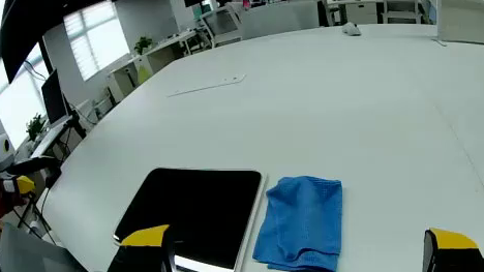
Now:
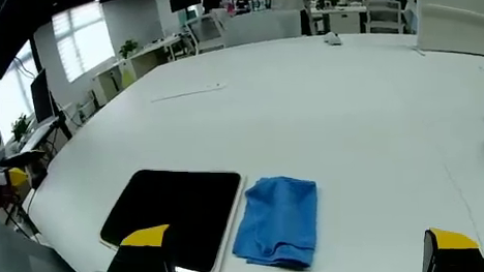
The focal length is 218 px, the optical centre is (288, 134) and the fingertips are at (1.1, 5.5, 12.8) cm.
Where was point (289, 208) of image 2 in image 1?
[313, 210]
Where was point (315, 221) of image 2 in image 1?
[341, 224]
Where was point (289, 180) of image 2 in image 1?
[313, 180]
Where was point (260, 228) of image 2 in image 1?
[282, 231]
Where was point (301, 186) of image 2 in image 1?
[326, 186]
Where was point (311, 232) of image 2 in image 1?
[337, 235]
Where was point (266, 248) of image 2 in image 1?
[289, 253]
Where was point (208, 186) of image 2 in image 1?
[227, 185]
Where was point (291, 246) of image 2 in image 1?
[316, 252]
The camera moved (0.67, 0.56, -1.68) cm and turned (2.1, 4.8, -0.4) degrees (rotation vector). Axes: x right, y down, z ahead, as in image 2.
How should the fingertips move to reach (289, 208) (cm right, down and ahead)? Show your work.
In image 1: (313, 210)
Lens distortion: small
With the camera's turn undone = (313, 210) rotated by (-2.1, -4.8, 0.4) degrees = (294, 219)
Disparity in y = 219 - 208 = 11 px
Pixels from centre = 219 - 134 = 85 px
Depth = (focal length × move down - pixels from centre × move ahead) / disparity = (218 × 0.56 - 85 × (-1.68)) / 11 = (122.08 - (-142.8)) / 11 = 264.88 / 11 = 24.1 cm
Right of the camera ≈ 0.1 cm
Down from the camera ≈ 8.5 cm
From the fingertips = (right, down, depth) - fingertips = (0.1, 8.5, 24.1) - (1.1, 5.5, 12.8) = (-1.0, 3.0, 11.3) cm
Is that point where the fingertips would close? no
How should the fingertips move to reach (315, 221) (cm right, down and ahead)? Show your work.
In image 1: (341, 224)
Lens distortion: too large to triangulate
Depth ≈ 22.6 cm
Right of the camera ≈ 3.0 cm
Down from the camera ≈ 9.6 cm
From the fingertips = (right, down, depth) - fingertips = (3.0, 9.6, 22.6) - (1.1, 5.5, 12.8) = (1.9, 4.1, 9.8) cm
Is that point where the fingertips would close? no
